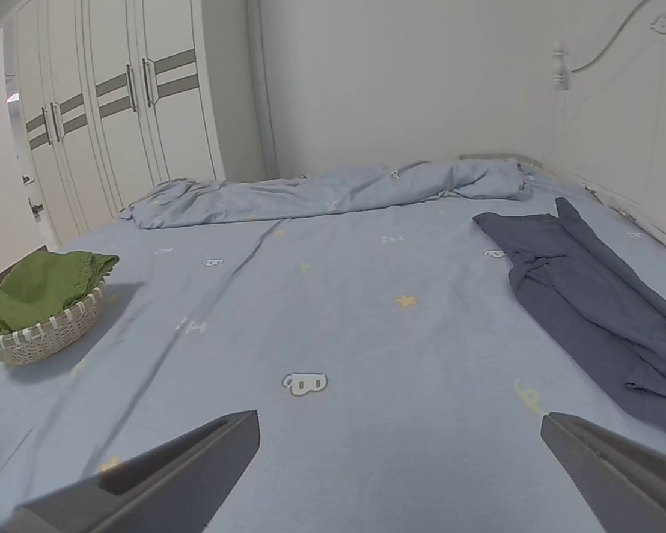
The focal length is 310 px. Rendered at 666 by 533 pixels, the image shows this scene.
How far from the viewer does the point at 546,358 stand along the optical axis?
11.54 inches

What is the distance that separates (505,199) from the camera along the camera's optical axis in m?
0.837

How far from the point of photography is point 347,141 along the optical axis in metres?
1.785

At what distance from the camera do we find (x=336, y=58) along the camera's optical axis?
61.96 inches

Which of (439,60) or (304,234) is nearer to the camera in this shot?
(304,234)

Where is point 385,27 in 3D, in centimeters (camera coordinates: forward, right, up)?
(144.5, 23.7, 131.9)

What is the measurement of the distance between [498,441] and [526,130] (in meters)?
1.902

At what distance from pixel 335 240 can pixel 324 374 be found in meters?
0.405

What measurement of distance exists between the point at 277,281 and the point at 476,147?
1.612 metres

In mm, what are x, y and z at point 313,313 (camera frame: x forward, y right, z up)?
(457, -29, -69)

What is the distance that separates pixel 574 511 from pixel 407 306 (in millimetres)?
322

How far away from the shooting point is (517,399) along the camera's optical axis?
0.259 metres

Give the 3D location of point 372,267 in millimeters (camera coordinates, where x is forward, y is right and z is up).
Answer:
(561, 72, -2)

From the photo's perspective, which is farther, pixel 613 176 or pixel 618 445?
pixel 613 176

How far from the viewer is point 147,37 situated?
4.009 ft

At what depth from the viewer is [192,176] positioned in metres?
1.524

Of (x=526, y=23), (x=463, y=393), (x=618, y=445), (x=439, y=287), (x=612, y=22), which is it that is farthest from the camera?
(x=526, y=23)

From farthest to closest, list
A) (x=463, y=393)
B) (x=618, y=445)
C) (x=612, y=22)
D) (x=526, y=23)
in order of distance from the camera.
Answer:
(x=526, y=23)
(x=612, y=22)
(x=463, y=393)
(x=618, y=445)

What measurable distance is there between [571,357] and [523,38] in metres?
1.896

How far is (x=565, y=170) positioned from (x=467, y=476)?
1.276m

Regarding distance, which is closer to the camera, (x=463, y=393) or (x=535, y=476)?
(x=535, y=476)

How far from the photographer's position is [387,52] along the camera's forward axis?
1506 millimetres

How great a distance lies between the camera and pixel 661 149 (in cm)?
48.0
